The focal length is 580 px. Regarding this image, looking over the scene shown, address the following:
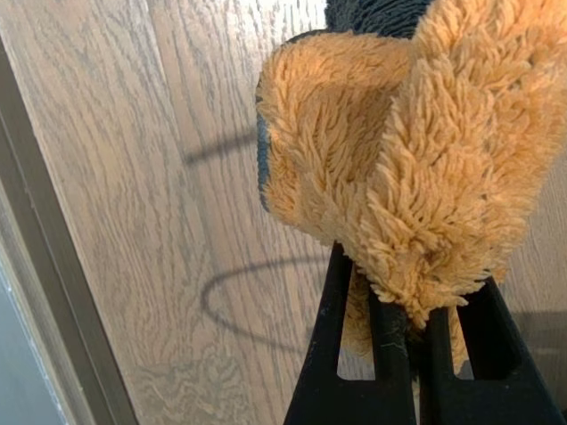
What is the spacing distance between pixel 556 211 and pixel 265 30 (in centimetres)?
27.8

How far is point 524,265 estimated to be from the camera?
0.49 meters

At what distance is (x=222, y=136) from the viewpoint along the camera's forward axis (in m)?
0.48

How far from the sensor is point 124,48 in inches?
18.04

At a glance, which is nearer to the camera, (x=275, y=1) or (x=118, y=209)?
(x=275, y=1)

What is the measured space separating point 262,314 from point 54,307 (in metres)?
0.17

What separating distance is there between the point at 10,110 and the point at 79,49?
0.07m

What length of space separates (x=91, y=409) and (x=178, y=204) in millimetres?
196

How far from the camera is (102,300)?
0.54m

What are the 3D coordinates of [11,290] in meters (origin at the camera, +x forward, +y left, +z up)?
(0.461, 0.203, -0.059)

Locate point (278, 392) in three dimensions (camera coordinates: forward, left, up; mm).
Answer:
(569, 4, -177)

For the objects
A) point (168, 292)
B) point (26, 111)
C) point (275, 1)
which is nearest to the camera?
point (275, 1)

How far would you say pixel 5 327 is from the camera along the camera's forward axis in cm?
45.4

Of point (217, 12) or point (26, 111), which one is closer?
point (217, 12)

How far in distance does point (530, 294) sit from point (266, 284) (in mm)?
237

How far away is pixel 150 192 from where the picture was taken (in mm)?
500

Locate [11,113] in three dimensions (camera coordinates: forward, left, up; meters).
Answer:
(0.465, 0.203, 0.074)

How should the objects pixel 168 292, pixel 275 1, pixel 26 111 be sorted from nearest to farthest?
pixel 275 1
pixel 26 111
pixel 168 292

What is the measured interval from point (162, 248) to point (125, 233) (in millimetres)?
33

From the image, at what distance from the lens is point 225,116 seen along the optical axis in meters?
0.47

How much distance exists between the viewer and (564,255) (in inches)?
18.97

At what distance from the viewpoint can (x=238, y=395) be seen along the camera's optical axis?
573 millimetres
